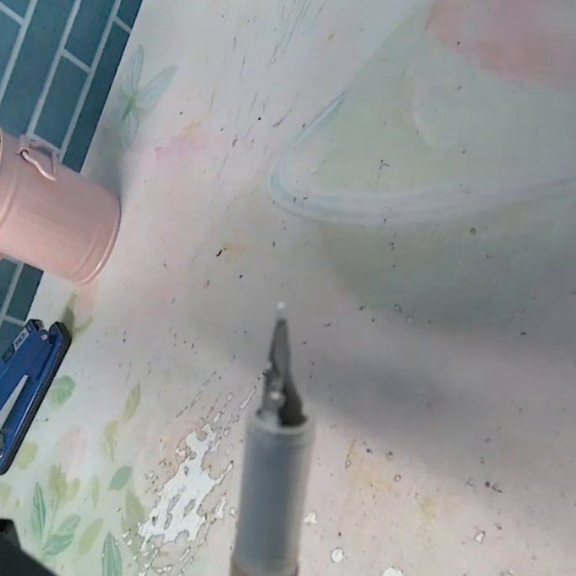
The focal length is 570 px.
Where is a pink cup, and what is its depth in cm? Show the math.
Pixel: (46, 220)
Endpoints: (27, 263), (66, 169)
Span in pixels = sqrt((66 - 27)^2 + (263 - 169)^2) = 102 px
True span: about 8.2 cm
Distance from the camera = focal length * true span / span in pixels = 570 * 8.2 / 102 = 45.8 cm
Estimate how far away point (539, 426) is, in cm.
23.3
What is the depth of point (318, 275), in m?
0.33
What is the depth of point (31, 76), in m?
0.61
